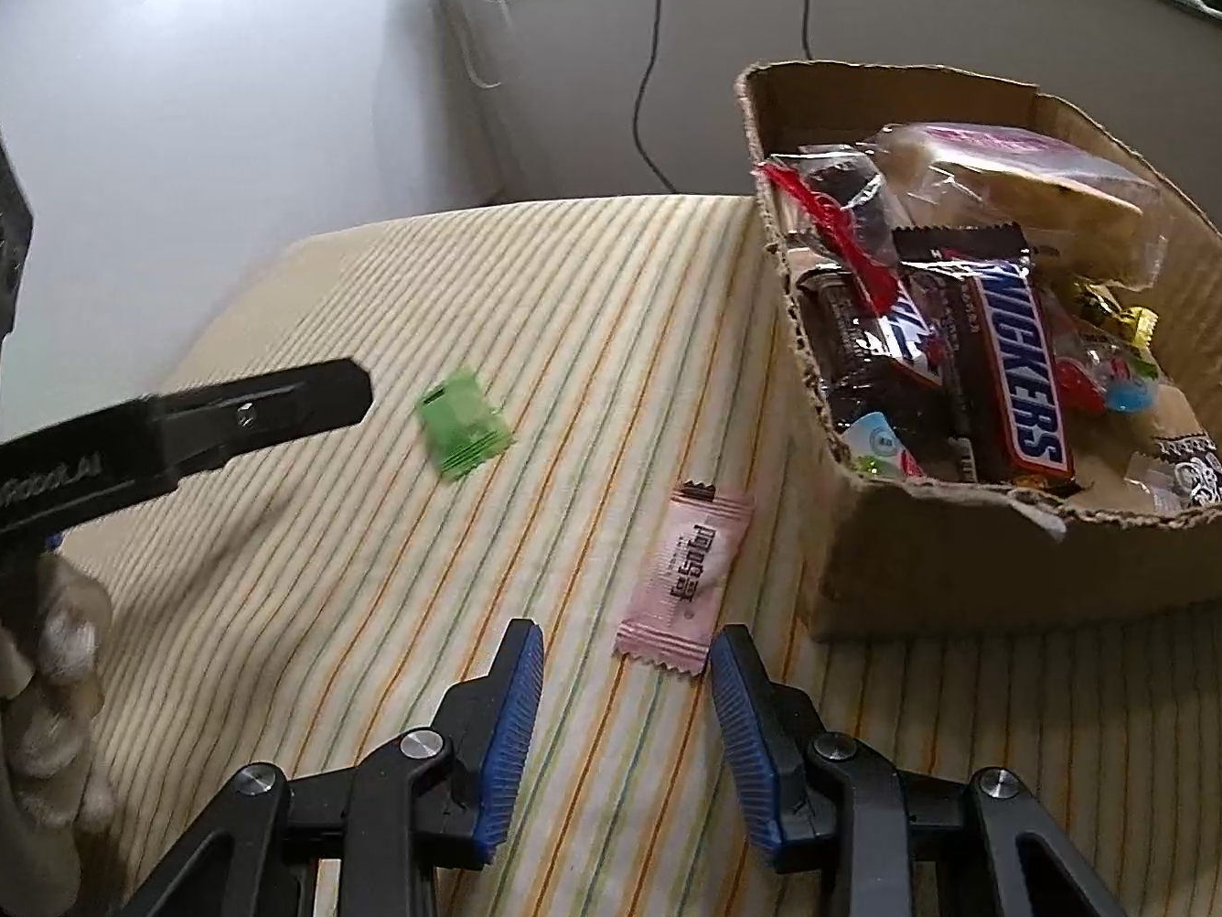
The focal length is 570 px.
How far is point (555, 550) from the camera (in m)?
0.150
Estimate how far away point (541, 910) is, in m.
0.095
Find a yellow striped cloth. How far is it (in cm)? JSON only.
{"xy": [305, 597], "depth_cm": 15.7}
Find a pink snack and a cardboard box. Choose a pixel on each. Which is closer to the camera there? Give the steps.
Pink snack: pixel (670, 618), depth ~ 13.1 cm
Cardboard box: pixel (925, 555), depth ~ 8.2 cm
Comparison: 8.2 < 13.1
Answer: cardboard box
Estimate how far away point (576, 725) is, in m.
0.122
